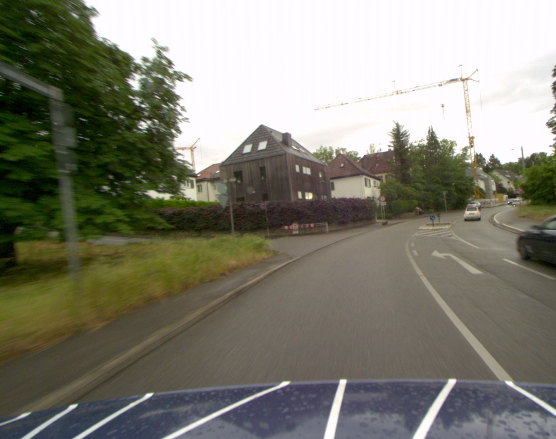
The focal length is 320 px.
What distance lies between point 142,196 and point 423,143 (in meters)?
74.9

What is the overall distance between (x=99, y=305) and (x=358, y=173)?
4482 centimetres

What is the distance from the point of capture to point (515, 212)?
3323cm

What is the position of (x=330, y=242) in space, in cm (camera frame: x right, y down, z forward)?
(305, 129, 1808)

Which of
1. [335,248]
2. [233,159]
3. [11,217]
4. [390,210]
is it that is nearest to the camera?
[11,217]

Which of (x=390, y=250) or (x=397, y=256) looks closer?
(x=397, y=256)

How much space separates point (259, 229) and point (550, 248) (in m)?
22.8

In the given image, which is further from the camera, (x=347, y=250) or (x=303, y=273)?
(x=347, y=250)

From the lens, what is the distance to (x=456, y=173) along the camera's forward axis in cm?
5636

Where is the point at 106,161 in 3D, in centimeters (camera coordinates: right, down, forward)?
(-551, -194, 1223)

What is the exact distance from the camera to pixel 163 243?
2138 centimetres

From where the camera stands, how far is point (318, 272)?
9360mm

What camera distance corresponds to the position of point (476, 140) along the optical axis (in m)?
67.6

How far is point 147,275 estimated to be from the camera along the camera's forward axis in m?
7.39

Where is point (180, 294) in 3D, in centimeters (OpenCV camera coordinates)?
(-193, 156, 729)

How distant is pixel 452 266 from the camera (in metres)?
8.61

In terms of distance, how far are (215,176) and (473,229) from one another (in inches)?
1853

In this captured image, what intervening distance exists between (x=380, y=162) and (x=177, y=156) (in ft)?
192

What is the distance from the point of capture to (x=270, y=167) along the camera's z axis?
33.9 meters

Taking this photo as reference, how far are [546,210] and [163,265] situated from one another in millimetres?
29842

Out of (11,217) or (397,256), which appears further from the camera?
(397,256)

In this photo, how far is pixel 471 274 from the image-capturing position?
7.49 metres

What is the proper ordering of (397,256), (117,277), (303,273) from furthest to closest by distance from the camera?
(397,256)
(303,273)
(117,277)
